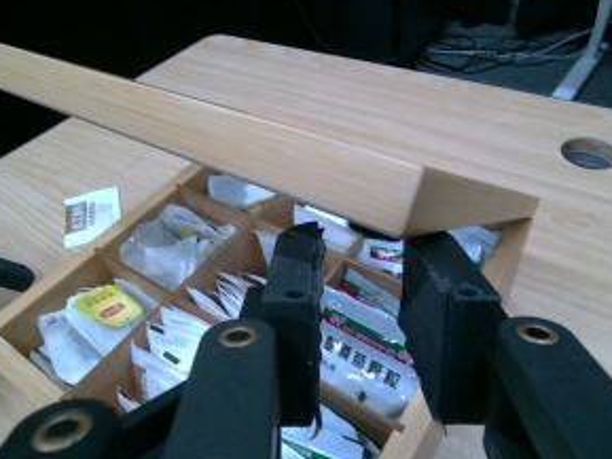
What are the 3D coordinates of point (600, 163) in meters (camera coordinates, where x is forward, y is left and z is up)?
(0.402, -0.265, 0.059)

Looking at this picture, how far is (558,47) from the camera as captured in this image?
192.8 cm

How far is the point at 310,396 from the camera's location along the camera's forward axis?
0.078 m

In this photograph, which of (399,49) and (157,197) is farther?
(399,49)

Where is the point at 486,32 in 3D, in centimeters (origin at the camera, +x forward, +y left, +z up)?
(211.2, -84.5, 92.4)

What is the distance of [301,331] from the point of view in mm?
74

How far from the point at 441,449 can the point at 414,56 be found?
6.377 ft

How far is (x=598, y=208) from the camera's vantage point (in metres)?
0.362

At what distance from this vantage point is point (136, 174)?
1.541 ft

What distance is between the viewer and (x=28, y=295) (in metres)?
0.268

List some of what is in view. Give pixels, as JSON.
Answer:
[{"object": "glass-paned wooden lid", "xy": [193, 108]}]

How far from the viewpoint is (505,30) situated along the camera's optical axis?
2.110 m

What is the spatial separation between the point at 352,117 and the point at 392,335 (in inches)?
12.95

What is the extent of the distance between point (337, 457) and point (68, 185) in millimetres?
402

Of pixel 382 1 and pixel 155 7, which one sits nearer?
pixel 155 7

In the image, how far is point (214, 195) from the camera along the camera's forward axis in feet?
1.083

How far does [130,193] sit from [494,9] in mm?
2241

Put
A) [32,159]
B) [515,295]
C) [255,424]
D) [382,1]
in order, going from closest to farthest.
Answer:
[255,424] < [515,295] < [32,159] < [382,1]
